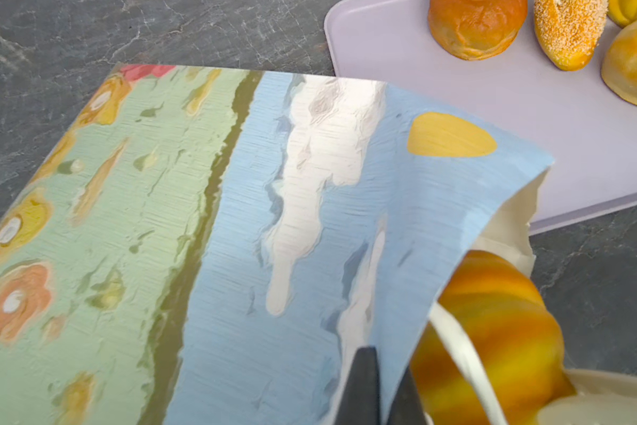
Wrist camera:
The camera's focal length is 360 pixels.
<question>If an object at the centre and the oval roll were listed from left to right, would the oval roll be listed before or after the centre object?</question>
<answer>after</answer>
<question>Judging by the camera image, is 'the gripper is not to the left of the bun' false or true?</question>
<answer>false</answer>
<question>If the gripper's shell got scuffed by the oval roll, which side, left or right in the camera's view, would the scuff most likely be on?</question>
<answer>right</answer>
